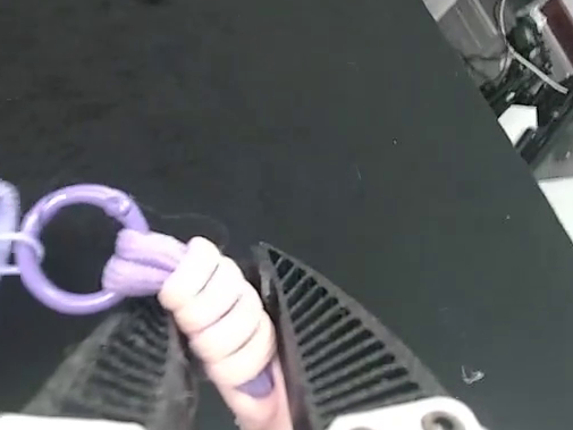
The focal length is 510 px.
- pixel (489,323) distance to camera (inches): 17
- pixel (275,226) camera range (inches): 14
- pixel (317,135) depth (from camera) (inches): 15
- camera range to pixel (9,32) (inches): 12
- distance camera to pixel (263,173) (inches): 14
